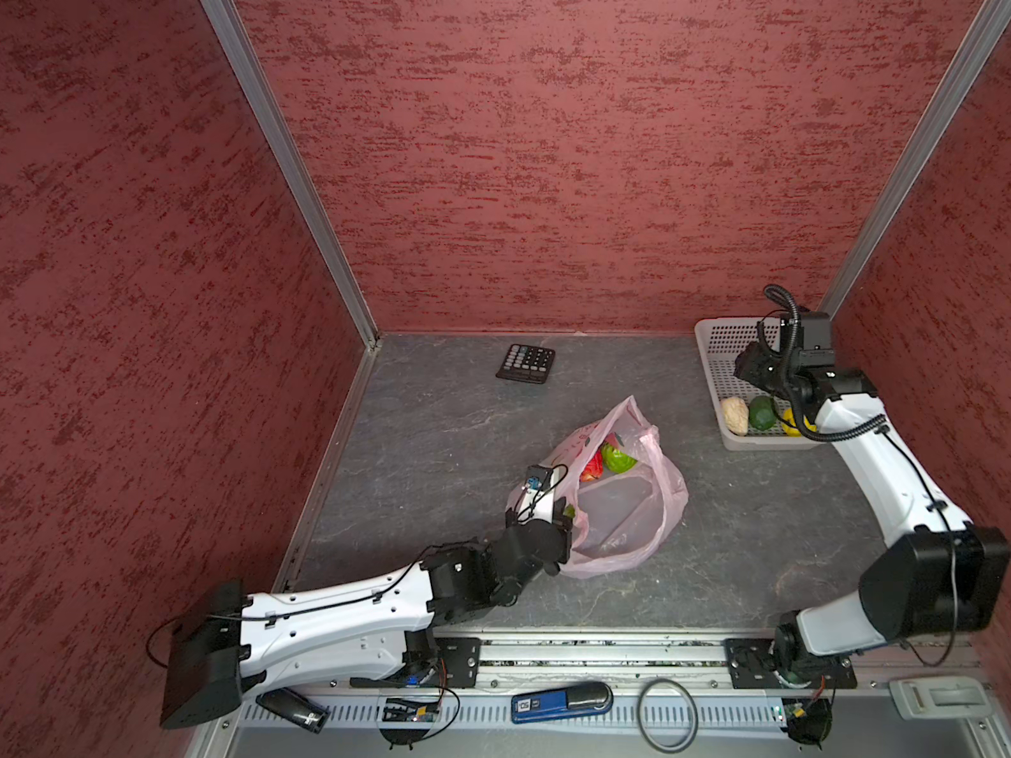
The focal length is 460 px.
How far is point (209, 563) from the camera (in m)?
0.714
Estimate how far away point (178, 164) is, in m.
0.664
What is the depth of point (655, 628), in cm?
80.0
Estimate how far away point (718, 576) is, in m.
0.853
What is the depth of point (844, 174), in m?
0.938
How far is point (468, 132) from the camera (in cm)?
87.3
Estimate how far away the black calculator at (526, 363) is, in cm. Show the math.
Edge pixels: (502, 358), (551, 368)
Actual size ≈ 12.6 cm
Size in the image = √((551 − 502)² + (368 − 358)²) = 50 px
Depth = focal length × actual size / size in the image = 460 × 12.6 / 50 = 115.9 cm
